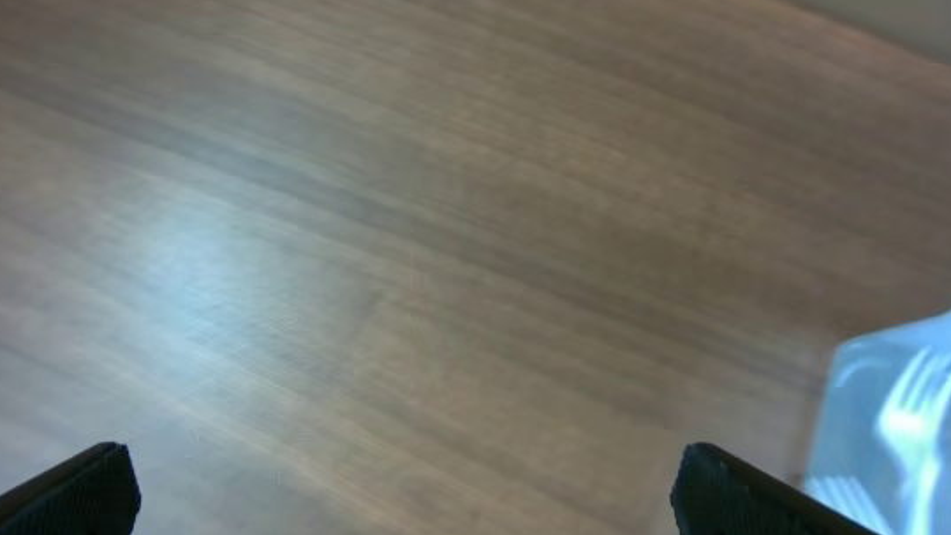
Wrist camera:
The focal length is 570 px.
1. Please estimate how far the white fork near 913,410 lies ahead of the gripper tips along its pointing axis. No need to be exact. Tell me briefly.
155 mm from the fingertips.
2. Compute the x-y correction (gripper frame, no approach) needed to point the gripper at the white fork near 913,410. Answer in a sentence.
It's 255 mm to the right and 118 mm down in the gripper's frame.
